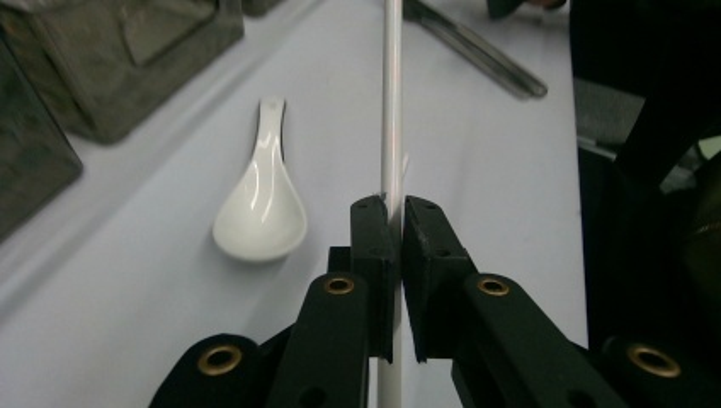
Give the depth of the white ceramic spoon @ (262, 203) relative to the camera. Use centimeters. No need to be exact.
I'd say 20 cm.
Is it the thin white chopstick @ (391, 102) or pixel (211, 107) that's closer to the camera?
The thin white chopstick @ (391, 102) is in front.
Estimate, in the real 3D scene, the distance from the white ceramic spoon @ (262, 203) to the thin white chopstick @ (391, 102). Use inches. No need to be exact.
My estimate is 4 in.
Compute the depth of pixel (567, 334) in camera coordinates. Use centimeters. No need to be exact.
Estimated at 17 cm.
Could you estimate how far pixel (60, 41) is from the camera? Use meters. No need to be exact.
About 0.16 m.
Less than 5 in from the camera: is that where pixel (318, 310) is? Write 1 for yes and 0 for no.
1
